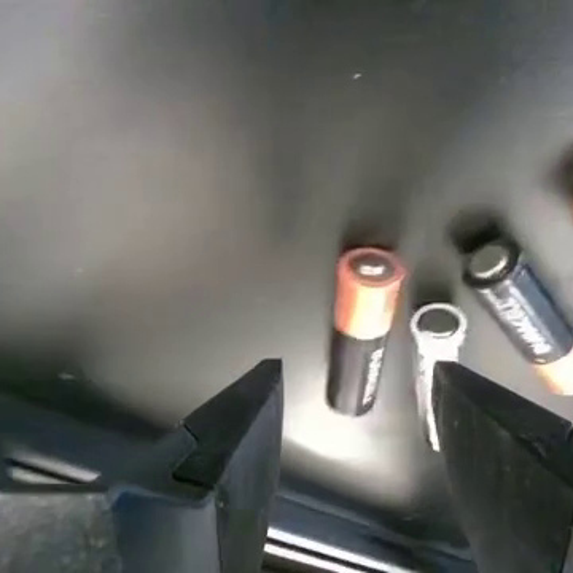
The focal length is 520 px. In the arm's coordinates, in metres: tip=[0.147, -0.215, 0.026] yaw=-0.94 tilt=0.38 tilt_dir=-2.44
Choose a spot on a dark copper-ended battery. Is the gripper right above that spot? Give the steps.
Dark copper-ended battery: at (357, 331)
Going straight down, the gripper lands at: (350, 317)
Gap right in the picture ≈ 0.002 m
Gap up in the picture ≈ -0.005 m
Picture right, in the arm's axes = (cos(yaw), sin(yaw)) = (cos(-0.94), sin(-0.94)) = (0.590, -0.808)
Picture up, in the arm's axes = (-sin(yaw), cos(yaw)) = (0.808, 0.590)
Move = gap right × picture right + gap up × picture up = 0.002 × (0.590, -0.808) + (-0.005) × (0.808, 0.590) = (-0.003, -0.005) m
Goal = tip + move = (0.147, -0.215) + (-0.003, -0.005) = (0.144, -0.220) m
Length of the move = √((-0.003)² + (-0.005)²) = 0.006 m
Lined up (within 0.02 m)? 0.006 < 0.02, so yes
